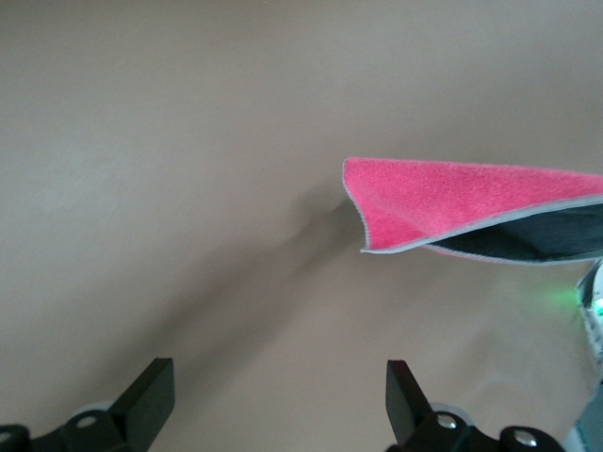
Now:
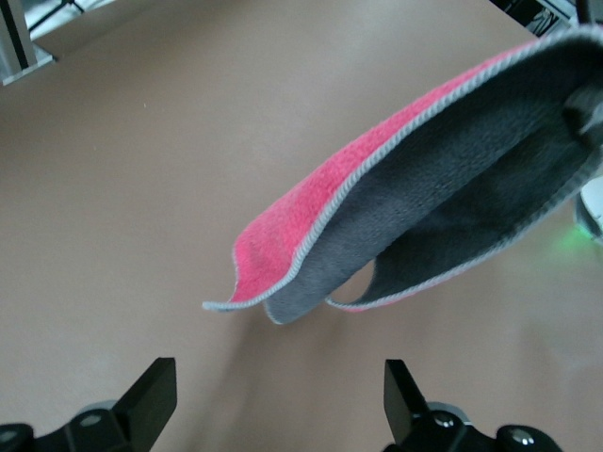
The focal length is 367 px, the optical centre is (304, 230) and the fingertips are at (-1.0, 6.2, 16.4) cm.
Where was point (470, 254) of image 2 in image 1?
[510, 257]
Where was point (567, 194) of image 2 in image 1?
[590, 257]
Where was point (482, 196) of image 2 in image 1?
[544, 230]
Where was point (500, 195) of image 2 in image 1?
[554, 236]
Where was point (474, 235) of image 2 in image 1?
[520, 249]
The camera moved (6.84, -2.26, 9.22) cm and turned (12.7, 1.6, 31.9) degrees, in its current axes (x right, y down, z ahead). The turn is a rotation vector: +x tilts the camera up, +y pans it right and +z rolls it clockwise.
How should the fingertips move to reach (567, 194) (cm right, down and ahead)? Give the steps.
In image 1: (590, 257)
Lens distortion: too large to triangulate
Depth by eye ~ 18.0 cm
Right of the camera ~ 13.1 cm
Down from the camera ~ -1.8 cm
Offset = (right, down, depth) - fingertips = (13.1, -1.8, 18.0) - (-1.0, 6.2, 16.4) = (14.1, -8.0, 1.6) cm
Between the fingers? no
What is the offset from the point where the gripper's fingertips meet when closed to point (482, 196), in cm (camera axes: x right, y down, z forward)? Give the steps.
In image 1: (544, 230)
Lens distortion: small, but there's too little parallax to triangulate reliably
Depth by eye ~ 21.2 cm
Right of the camera = (x - centre x) * depth / focal length = (482 - 304) * 21.2 / 367 = 10.3 cm
Down from the camera = (y - centre y) * depth / focal length = (196 - 230) * 21.2 / 367 = -2.0 cm
Offset = (right, down, depth) - fingertips = (10.3, -2.0, 21.2) - (-1.0, 6.2, 16.4) = (11.3, -8.2, 4.8) cm
Between the fingers? no
